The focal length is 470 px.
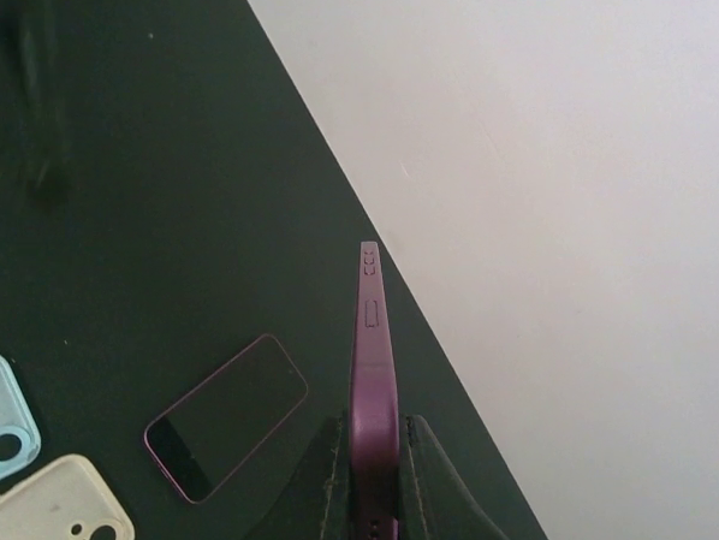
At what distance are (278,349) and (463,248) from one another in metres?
0.265

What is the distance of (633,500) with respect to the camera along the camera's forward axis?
0.563 m

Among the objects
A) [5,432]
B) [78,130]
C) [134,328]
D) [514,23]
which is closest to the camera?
[5,432]

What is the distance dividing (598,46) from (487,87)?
0.109 m

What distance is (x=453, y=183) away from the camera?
55.9 centimetres

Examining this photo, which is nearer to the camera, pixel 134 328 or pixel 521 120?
pixel 134 328

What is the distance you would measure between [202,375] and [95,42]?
32.5 centimetres

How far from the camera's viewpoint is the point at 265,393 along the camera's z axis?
0.415 meters

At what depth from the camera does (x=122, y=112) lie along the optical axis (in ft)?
1.402

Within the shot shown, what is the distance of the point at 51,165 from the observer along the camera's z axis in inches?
14.35

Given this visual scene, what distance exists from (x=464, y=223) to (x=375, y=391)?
0.505m

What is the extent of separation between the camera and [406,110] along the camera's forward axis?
0.562m

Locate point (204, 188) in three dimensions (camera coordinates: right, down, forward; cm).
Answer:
(-15.2, -8.0, 46.2)

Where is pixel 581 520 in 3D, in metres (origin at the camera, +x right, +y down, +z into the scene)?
(0.293, 0.330, 0.610)

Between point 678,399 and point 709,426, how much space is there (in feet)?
0.127

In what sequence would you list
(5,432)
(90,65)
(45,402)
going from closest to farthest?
(5,432)
(45,402)
(90,65)

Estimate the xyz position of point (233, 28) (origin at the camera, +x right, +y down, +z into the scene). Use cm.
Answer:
(-15.7, -30.2, 58.8)

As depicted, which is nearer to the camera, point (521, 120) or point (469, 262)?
point (521, 120)

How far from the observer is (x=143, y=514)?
318 mm

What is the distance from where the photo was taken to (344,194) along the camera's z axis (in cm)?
62.0

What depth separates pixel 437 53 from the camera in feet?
1.707

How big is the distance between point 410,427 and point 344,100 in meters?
0.573

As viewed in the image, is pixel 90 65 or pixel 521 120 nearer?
pixel 90 65
